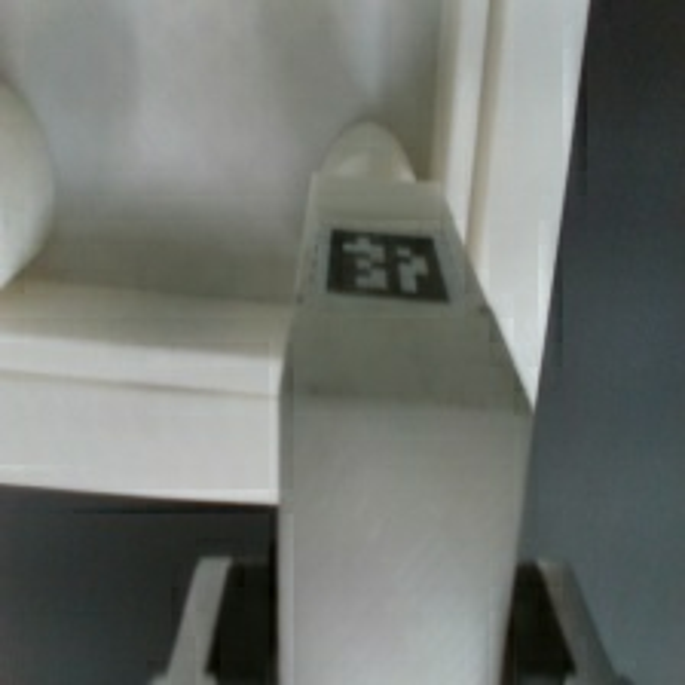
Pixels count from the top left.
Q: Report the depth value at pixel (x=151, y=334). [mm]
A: 139 millimeters
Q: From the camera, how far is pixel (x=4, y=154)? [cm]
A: 13.3 centimeters
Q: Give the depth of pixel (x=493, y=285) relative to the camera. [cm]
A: 13.2 centimeters
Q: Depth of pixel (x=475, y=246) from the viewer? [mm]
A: 129 millimeters
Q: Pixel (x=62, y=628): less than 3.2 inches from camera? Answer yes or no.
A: No
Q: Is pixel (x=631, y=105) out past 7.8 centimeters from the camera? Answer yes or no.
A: Yes
